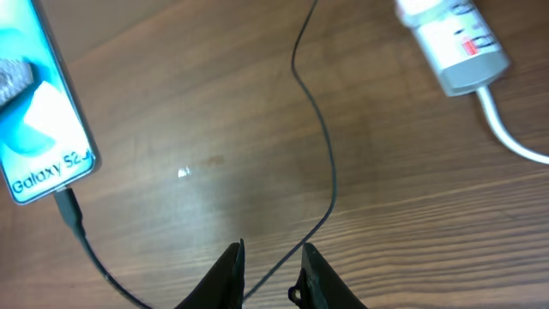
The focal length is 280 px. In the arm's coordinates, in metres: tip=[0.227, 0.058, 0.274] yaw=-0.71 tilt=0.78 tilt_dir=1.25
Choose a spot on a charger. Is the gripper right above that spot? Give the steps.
Charger: pixel (467, 59)
Going straight down, the gripper lands at: (351, 240)
Error right in the image ≈ 0.153 m
Error up in the image ≈ 0.209 m
Image right, in the arm's axes = (cos(yaw), sin(yaw)) = (cos(-0.71), sin(-0.71)) = (0.758, -0.652)
Image up, in the arm's axes = (-sin(yaw), cos(yaw)) = (0.652, 0.758)
Move = error right × image right + error up × image up = 0.153 × (0.758, -0.652) + 0.209 × (0.652, 0.758) = (0.252, 0.059) m
Target = tip + move = (0.227, 0.058) + (0.252, 0.059) = (0.479, 0.117) m
Distance to move = √(0.252² + 0.059²) = 0.259 m
Lined up (within 0.02 m)? 0.259 ≥ 0.02, so no
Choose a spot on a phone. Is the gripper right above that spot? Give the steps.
Phone: pixel (48, 148)
Going straight down, the gripper lands at: (351, 240)
Error right in the image ≈ -0.164 m
Error up in the image ≈ 0.059 m
Image right, in the arm's axes = (cos(yaw), sin(yaw)) = (cos(-0.71), sin(-0.71)) = (0.758, -0.652)
Image up, in the arm's axes = (-sin(yaw), cos(yaw)) = (0.652, 0.758)
Move = error right × image right + error up × image up = -0.164 × (0.758, -0.652) + 0.059 × (0.652, 0.758) = (-0.086, 0.152) m
Target = tip + move = (0.227, 0.058) + (-0.086, 0.152) = (0.141, 0.210) m
Distance to move = √((-0.086)² + 0.152²) = 0.175 m
Lined up (within 0.02 m)? 0.175 ≥ 0.02, so no
